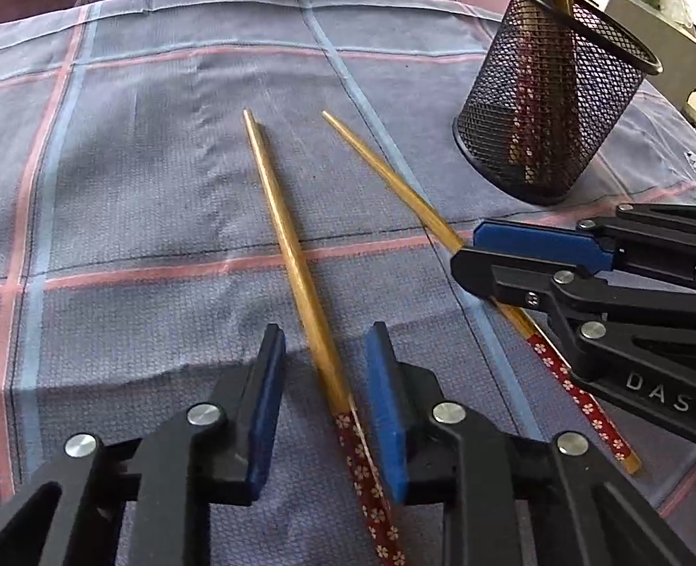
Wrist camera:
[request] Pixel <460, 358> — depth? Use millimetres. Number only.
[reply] 145
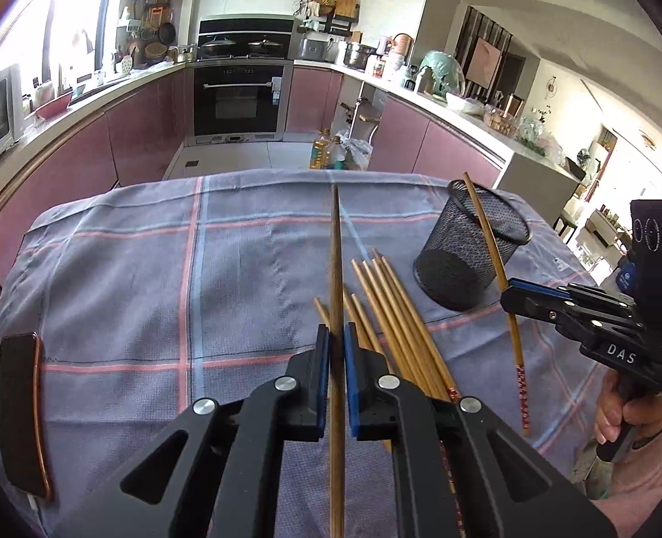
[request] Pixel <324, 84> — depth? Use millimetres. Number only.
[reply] 1877
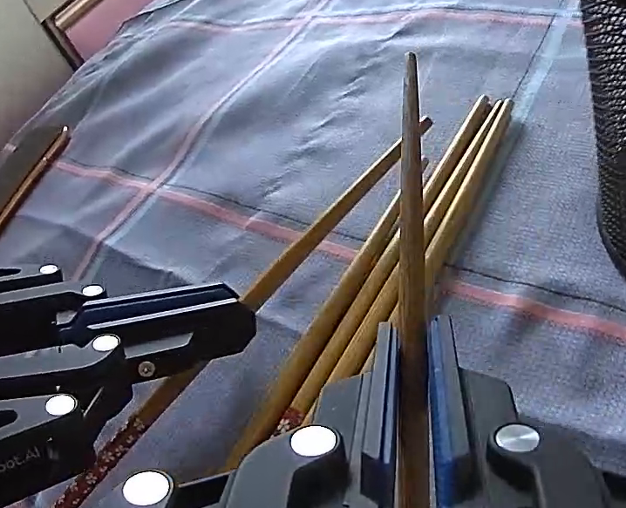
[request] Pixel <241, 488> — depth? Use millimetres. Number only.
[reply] 75
